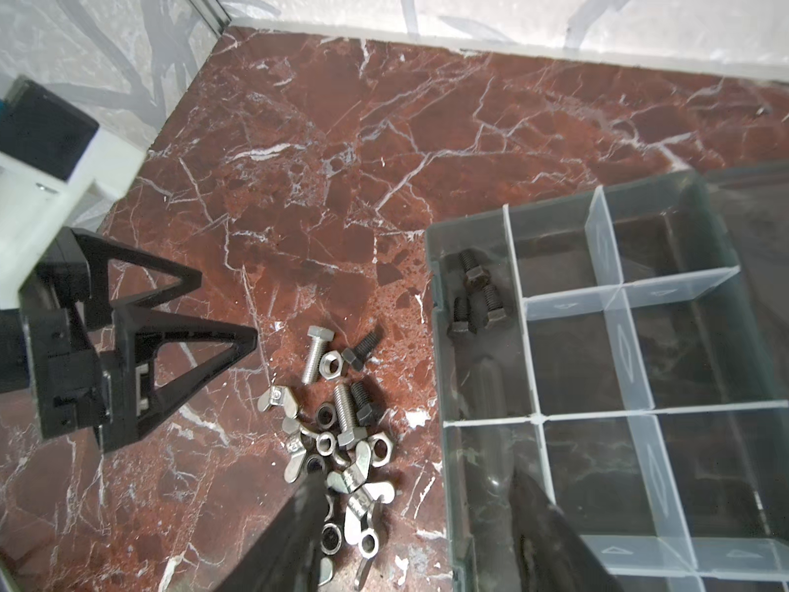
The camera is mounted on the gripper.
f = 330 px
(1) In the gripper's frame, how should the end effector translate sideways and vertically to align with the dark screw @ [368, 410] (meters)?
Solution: It's 0.034m to the left and 0.114m down.
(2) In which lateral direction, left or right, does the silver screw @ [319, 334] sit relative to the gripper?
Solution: Left.
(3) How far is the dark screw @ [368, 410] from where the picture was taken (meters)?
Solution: About 0.275m from the camera.
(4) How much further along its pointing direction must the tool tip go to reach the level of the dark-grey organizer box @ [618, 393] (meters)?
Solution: Close to 0.127m.
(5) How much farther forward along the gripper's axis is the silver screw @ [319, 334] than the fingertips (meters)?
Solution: The silver screw @ [319, 334] is 0.200m ahead.
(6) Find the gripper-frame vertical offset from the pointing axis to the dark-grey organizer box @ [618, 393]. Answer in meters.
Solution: The gripper should go 0.082m down.
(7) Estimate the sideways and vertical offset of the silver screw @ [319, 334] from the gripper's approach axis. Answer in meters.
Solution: Go 0.084m to the left and 0.079m down.
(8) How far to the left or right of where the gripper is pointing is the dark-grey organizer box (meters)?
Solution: Estimate: 0.154m to the right.
